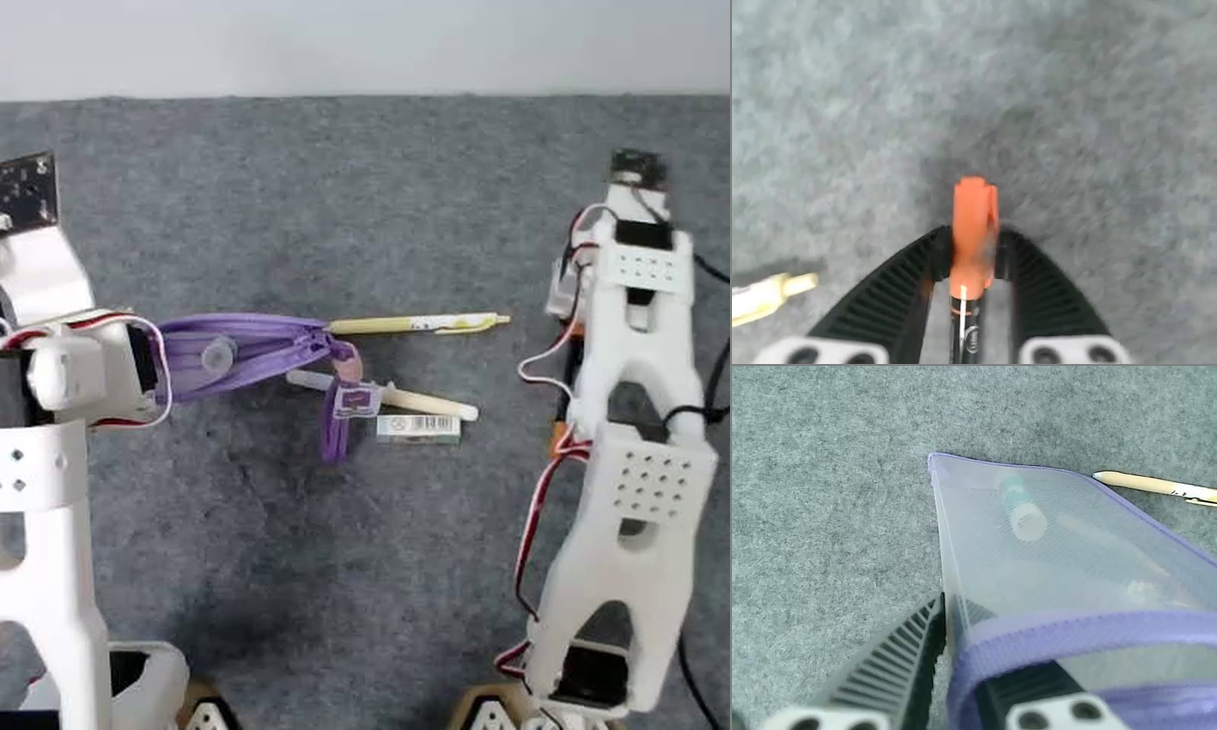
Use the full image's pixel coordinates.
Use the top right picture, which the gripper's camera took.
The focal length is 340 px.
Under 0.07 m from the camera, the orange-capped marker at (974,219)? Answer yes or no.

No

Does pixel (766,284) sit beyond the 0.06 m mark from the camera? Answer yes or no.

Yes

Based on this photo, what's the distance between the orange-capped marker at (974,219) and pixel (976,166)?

0.018 m

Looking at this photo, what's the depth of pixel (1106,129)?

0.113 m

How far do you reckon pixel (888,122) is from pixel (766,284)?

0.071 m

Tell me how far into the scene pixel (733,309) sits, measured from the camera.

0.121 m

